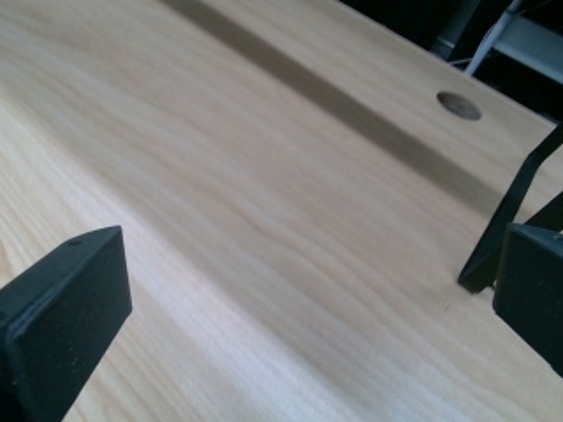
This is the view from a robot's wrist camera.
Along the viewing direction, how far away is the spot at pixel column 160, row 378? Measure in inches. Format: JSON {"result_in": 6.2}
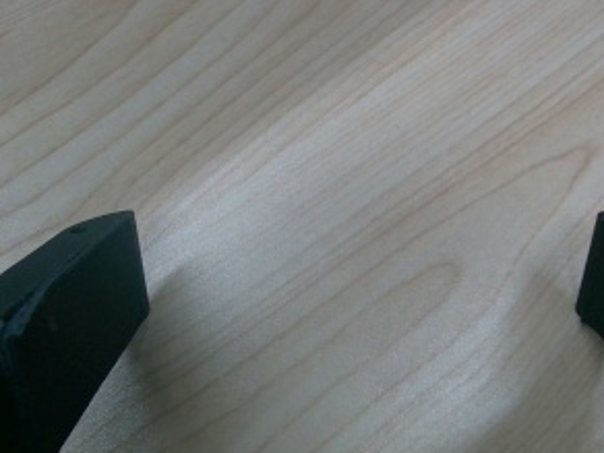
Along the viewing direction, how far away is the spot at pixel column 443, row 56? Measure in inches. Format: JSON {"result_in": 6.7}
